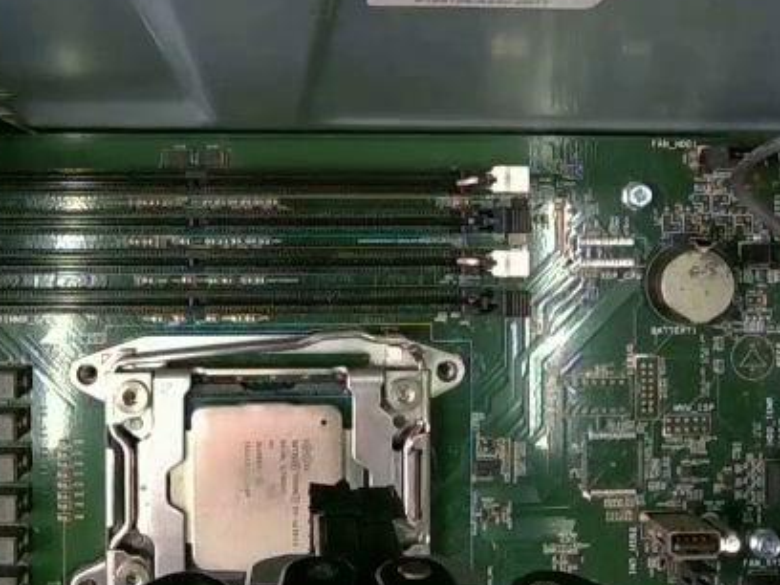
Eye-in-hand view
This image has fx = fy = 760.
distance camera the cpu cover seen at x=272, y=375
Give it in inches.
7.7 inches from the camera.

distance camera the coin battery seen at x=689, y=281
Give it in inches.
7.8 inches from the camera.

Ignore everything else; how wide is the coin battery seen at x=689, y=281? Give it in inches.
0.9 inches

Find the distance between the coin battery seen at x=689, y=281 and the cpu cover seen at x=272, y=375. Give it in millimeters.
112 millimeters or so.

